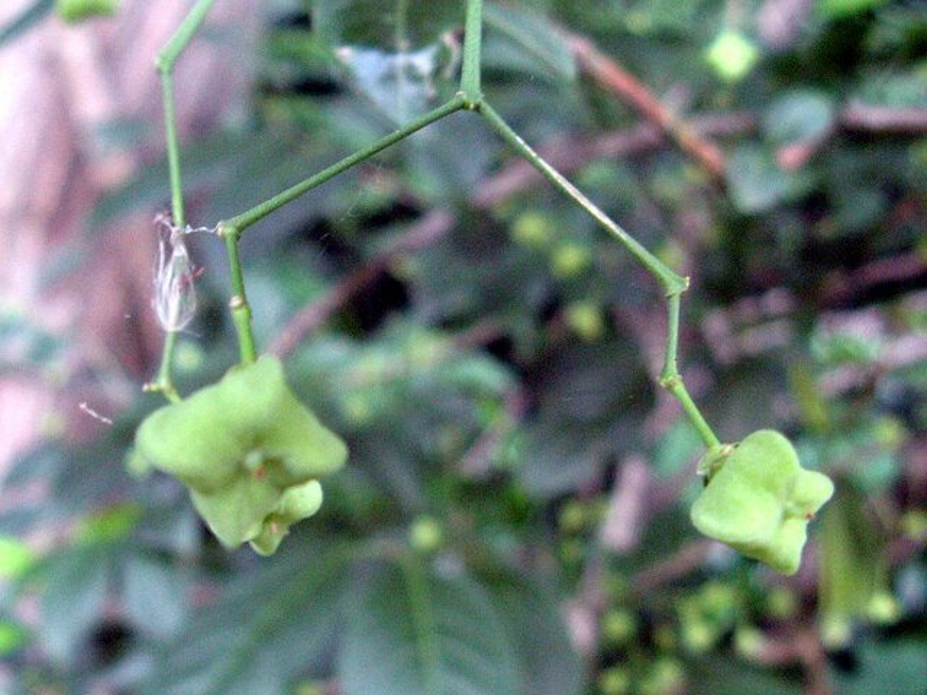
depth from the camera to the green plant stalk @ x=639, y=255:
10.2 cm
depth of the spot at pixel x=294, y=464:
9.7 cm
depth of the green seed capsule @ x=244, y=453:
9.7 cm
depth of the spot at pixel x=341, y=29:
12.9 cm
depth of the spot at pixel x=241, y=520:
9.8 cm
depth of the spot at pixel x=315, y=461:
9.7 cm
